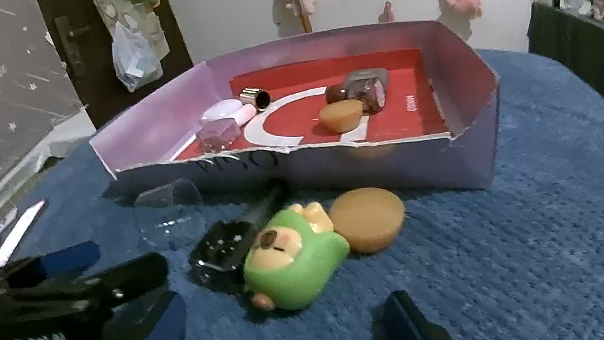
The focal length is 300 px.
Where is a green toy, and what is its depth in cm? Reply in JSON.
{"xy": [296, 253], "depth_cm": 11.6}
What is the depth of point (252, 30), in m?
1.298
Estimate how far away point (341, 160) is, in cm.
16.0
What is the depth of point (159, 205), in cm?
17.5
